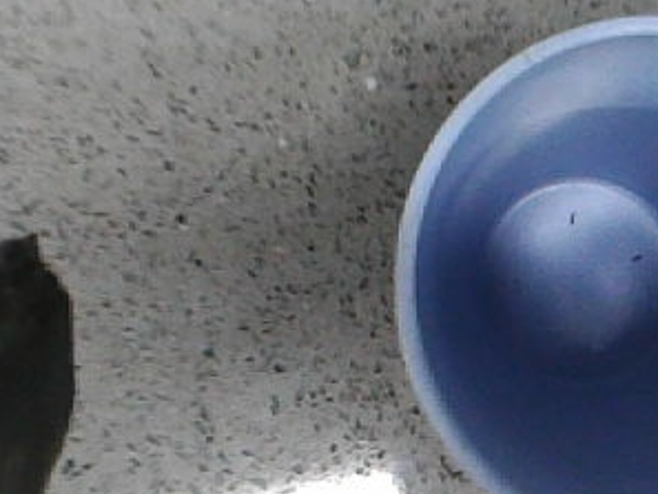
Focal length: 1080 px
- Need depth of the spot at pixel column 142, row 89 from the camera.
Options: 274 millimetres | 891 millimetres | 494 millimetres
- 274 millimetres
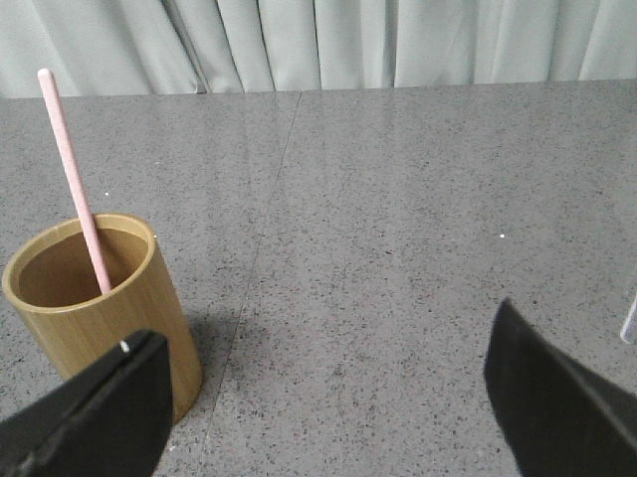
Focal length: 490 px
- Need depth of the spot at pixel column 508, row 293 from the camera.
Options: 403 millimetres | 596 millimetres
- 403 millimetres
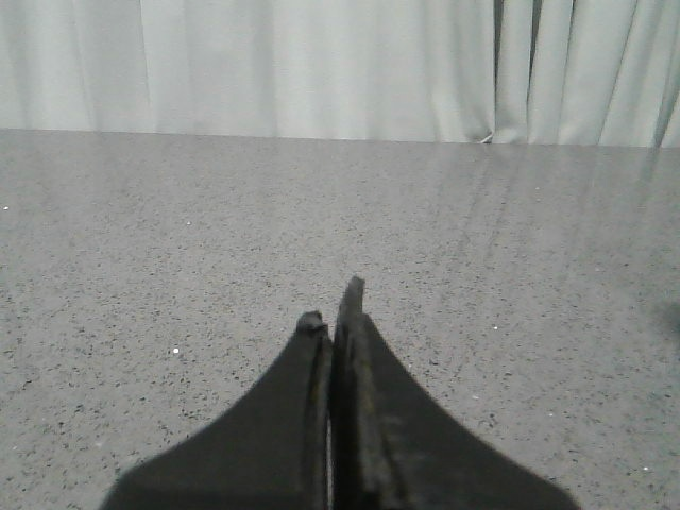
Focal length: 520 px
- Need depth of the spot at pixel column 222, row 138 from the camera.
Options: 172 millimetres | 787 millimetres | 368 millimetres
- 787 millimetres
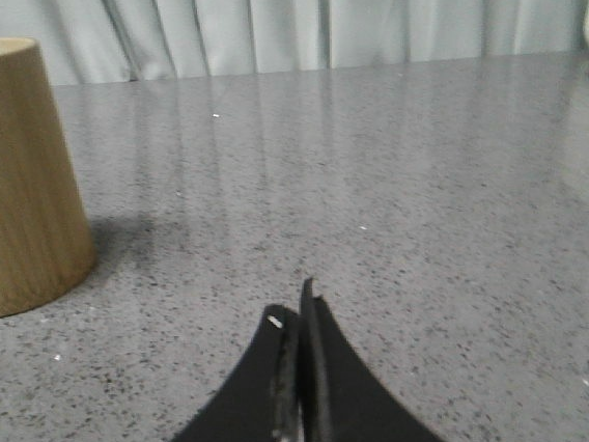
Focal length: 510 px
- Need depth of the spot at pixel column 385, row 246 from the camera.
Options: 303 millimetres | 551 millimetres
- 303 millimetres
